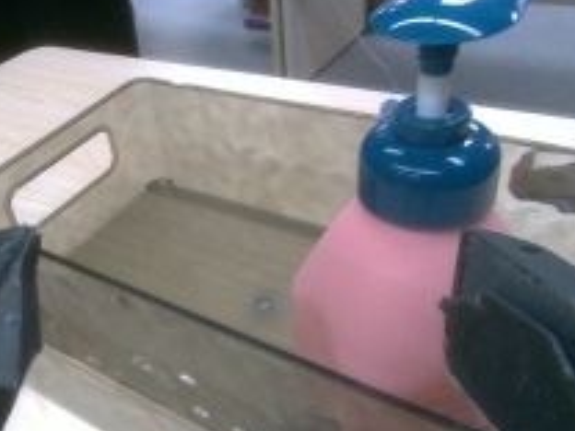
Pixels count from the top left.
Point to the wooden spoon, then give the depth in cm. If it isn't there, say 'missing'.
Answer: missing
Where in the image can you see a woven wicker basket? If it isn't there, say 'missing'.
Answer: missing
